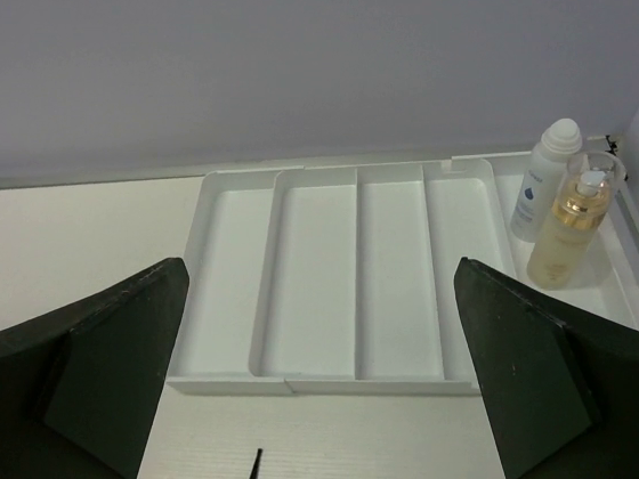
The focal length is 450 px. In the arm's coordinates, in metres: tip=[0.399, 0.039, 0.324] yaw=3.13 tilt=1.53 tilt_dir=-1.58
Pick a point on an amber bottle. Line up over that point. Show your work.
Amber bottle: at (571, 232)
Where the gripper would land: (374, 451)
Offset right in the picture ≈ 0.184 m
Offset up in the picture ≈ 0.144 m
Picture right, in the arm's axes = (cos(yaw), sin(yaw)) = (cos(3.13), sin(3.13)) = (-1.000, 0.012)
Picture up, in the arm's axes = (-sin(yaw), cos(yaw)) = (-0.012, -1.000)
Move = offset right · picture right + offset up · picture up = 0.184 · (-1.000, 0.012) + 0.144 · (-0.012, -1.000) = (-0.186, -0.142) m
Target = tip + move = (0.399, 0.039) + (-0.186, -0.142) = (0.213, -0.103) m
Length of the move = √((-0.186)² + (-0.142)²) = 0.234 m
Lined up before the move (within 0.02 m)? 0.234 ≥ 0.02, so no
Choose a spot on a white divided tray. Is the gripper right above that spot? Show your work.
White divided tray: at (242, 372)
Where the gripper would land: (374, 451)
Offset right in the picture ≈ -0.129 m
Offset up in the picture ≈ 0.074 m
Picture right, in the arm's axes = (cos(yaw), sin(yaw)) = (cos(3.13), sin(3.13)) = (-1.000, 0.012)
Picture up, in the arm's axes = (-sin(yaw), cos(yaw)) = (-0.012, -1.000)
Move = offset right · picture right + offset up · picture up = -0.129 · (-1.000, 0.012) + 0.074 · (-0.012, -1.000) = (0.128, -0.076) m
Target = tip + move = (0.399, 0.039) + (0.128, -0.076) = (0.527, -0.037) m
Length of the move = √(0.128² + (-0.076)²) = 0.149 m
Lined up (within 0.02 m)? 0.149 ≥ 0.02, so no
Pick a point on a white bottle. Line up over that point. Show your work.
White bottle: at (548, 178)
Where the gripper would land: (374, 451)
Offset right in the picture ≈ 0.184 m
Offset up in the picture ≈ 0.204 m
Picture right, in the arm's axes = (cos(yaw), sin(yaw)) = (cos(3.13), sin(3.13)) = (-1.000, 0.012)
Picture up, in the arm's axes = (-sin(yaw), cos(yaw)) = (-0.012, -1.000)
Move = offset right · picture right + offset up · picture up = 0.184 · (-1.000, 0.012) + 0.204 · (-0.012, -1.000) = (-0.186, -0.202) m
Target = tip + move = (0.399, 0.039) + (-0.186, -0.202) = (0.213, -0.163) m
Length of the move = √((-0.186)² + (-0.202)²) = 0.275 m
Lined up before the move (within 0.02 m)? 0.275 ≥ 0.02, so no
